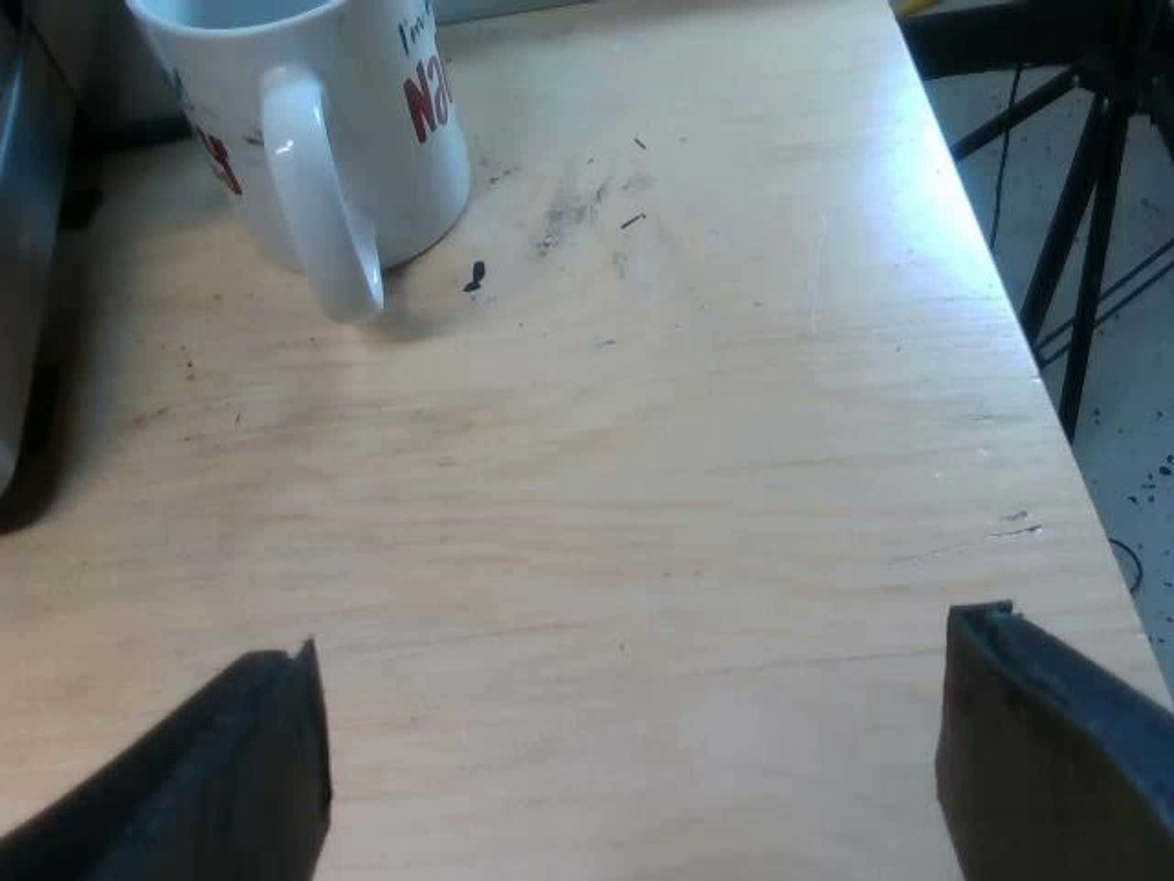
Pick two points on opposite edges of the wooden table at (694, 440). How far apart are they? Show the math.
True span ≈ 29.8 cm
Edges: (50, 440), (1064, 440)
Apparent span = 1064 - 50 = 1014 px
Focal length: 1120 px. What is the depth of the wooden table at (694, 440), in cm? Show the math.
Distance from the camera = focal length · true span / apparent span = 1120 · 29.8 / 1014 = 32.9 cm
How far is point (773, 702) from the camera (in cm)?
28.0
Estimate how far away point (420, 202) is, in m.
0.36
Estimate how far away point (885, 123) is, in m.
0.39
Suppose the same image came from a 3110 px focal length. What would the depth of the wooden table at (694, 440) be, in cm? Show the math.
Distance from the camera = focal length · true span / apparent span = 3110 · 29.8 / 1014 = 91.4 cm
